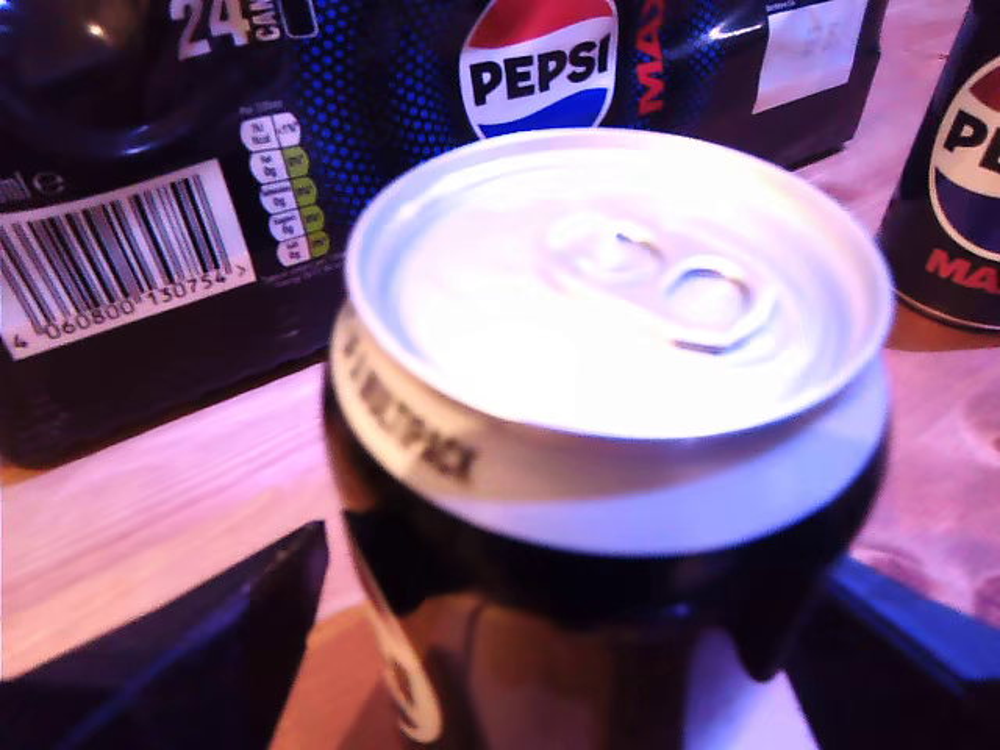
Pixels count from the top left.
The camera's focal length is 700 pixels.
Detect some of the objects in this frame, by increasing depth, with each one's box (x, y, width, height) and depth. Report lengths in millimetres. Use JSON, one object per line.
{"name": "black soda can multipack", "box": [0, 0, 886, 466], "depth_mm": 178}
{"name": "black soda can multipack", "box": [880, 0, 120, 330], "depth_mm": 231}

